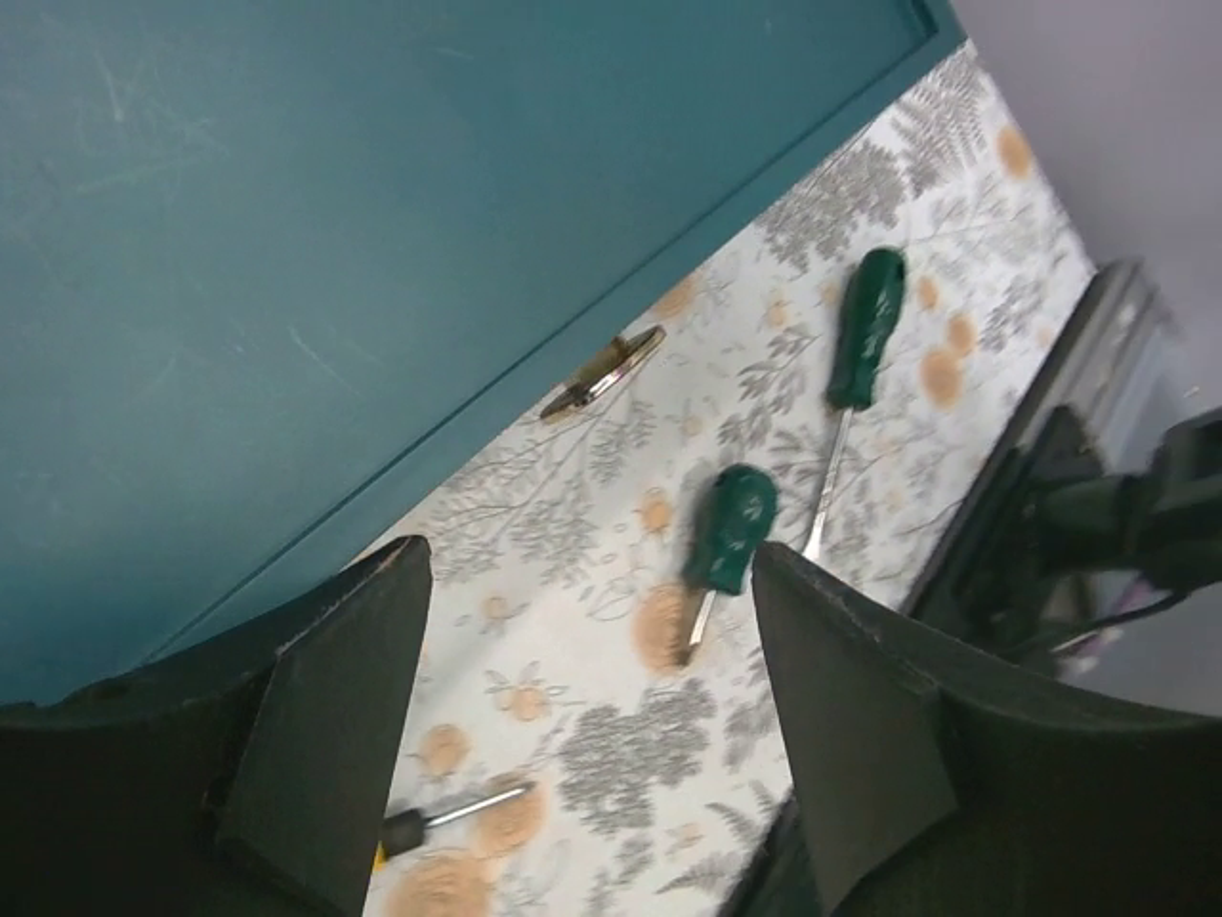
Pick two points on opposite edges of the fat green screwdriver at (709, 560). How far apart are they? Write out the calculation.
Actual size ≈ 2.6 cm
Opposite edges: (691, 552), (743, 575)
Apparent size = √((743 - 691)² + (575 - 552)²) = 57 px
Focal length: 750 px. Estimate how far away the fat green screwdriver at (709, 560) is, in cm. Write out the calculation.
Depth = focal length × actual size / apparent size = 750 × 2.6 / 57 = 34.2 cm
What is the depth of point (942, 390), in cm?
47.3
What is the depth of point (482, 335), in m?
0.14
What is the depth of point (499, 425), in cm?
13.9
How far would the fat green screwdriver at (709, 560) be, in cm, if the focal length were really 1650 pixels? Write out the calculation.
Depth = focal length × actual size / apparent size = 1650 × 2.6 / 57 = 75.3 cm
